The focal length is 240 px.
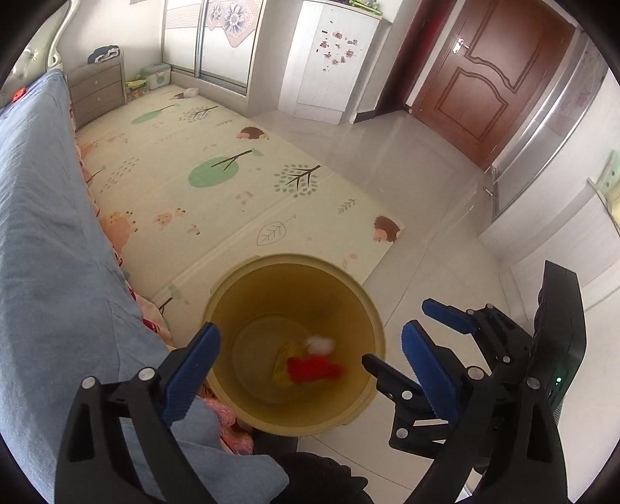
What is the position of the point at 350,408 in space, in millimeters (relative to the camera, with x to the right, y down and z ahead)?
(57, 216, 295)

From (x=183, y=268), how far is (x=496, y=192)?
68.72 inches

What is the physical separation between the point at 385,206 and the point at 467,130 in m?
1.575

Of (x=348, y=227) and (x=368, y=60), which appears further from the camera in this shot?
(x=368, y=60)

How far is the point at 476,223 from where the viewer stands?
1.143m

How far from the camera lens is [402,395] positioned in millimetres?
129

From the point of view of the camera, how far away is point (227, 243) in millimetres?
672

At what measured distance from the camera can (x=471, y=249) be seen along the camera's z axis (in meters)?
0.999

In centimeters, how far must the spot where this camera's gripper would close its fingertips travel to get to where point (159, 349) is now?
21.8

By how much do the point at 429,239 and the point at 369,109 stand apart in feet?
3.354

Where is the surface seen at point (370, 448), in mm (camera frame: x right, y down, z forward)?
(158, 506, 478)

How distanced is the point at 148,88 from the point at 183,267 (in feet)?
5.340

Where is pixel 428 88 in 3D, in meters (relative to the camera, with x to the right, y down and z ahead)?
(1.048, -1.532, 1.532)

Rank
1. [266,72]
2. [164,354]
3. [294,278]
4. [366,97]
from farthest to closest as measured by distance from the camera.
[366,97], [266,72], [294,278], [164,354]

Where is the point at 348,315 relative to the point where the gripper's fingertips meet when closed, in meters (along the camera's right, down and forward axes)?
(0.070, 0.071, 0.309)

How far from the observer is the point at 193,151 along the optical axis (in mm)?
842

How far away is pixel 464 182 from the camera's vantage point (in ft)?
4.553

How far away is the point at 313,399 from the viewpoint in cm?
46.0

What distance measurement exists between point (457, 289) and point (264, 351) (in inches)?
30.23

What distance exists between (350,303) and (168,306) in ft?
1.497

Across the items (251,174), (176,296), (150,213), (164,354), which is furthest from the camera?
(251,174)

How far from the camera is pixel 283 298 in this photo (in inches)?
20.15

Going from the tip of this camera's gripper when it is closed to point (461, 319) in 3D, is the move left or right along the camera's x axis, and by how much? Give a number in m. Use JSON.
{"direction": "right", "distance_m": 0.134}

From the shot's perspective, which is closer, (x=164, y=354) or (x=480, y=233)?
(x=164, y=354)

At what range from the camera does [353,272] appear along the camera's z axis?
0.735 meters

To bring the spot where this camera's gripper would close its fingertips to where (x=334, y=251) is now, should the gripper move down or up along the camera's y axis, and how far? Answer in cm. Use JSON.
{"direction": "up", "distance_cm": 6.3}

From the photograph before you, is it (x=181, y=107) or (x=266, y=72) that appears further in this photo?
(x=181, y=107)
